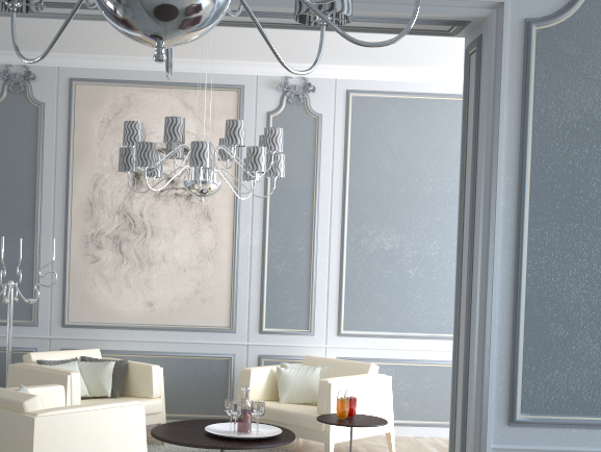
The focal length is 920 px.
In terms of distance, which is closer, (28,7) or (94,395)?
(28,7)

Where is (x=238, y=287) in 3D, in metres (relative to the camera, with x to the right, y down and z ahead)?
(-0.46, 0.46, 6.86)

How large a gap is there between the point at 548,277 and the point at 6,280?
4559mm

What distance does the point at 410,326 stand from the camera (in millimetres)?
6966

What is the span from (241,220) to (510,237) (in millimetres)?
3751

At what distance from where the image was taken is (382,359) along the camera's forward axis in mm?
6932

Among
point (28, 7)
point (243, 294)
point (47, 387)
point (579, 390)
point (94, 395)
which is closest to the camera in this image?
point (28, 7)

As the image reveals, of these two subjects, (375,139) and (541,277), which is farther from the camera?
(375,139)

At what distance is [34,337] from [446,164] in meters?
3.34

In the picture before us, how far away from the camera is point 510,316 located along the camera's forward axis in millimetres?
3314

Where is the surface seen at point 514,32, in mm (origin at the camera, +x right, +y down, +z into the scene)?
(753, -680, 3348)

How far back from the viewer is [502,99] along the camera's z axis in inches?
131

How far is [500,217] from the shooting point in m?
3.32

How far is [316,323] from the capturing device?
690 cm

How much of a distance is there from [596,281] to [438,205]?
12.1 feet

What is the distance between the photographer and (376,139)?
699 centimetres

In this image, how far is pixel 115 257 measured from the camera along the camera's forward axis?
6785 millimetres

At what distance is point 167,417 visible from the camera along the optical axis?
6766mm

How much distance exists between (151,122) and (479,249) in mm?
4014

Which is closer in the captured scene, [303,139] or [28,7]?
[28,7]

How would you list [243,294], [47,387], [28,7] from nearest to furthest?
1. [28,7]
2. [47,387]
3. [243,294]

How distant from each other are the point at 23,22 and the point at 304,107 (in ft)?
7.01

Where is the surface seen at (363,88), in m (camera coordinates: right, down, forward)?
(0.47, -1.03, 6.99)
